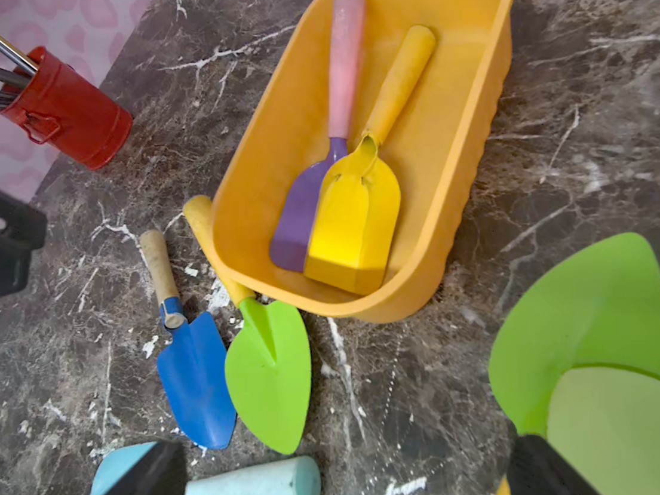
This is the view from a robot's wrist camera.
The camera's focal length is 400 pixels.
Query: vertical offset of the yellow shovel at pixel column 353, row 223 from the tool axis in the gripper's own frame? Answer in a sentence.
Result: Shift 26 mm down.
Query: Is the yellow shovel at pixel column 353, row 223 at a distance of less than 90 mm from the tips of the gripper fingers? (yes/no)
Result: No.
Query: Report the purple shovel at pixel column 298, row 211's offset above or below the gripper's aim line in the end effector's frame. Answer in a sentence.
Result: Move 36 mm down.
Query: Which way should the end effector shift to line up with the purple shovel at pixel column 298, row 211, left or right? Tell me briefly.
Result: Left for the purple shovel at pixel column 298, row 211.
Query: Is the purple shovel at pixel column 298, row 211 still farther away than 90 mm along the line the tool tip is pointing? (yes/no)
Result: Yes.
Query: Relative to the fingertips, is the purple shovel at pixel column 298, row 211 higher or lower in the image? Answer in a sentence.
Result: In the image, the purple shovel at pixel column 298, row 211 appears higher than the fingertips.
